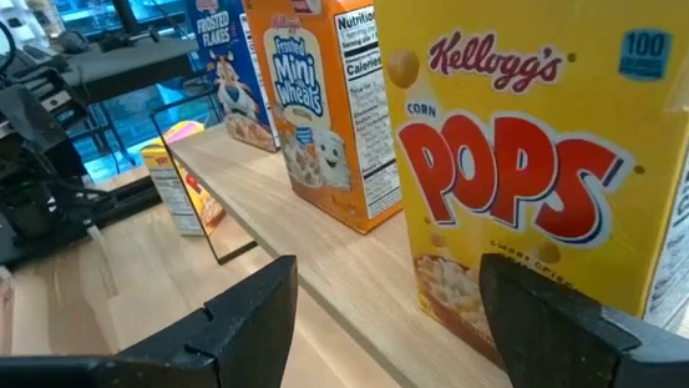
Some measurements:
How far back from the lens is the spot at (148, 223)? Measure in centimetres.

56.5 cm

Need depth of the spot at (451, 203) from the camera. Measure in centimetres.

11.7 cm

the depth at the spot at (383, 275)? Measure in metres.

0.182 m

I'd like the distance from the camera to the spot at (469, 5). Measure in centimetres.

8.6 cm

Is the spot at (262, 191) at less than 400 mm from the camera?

yes

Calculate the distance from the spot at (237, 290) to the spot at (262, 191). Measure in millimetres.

193 mm

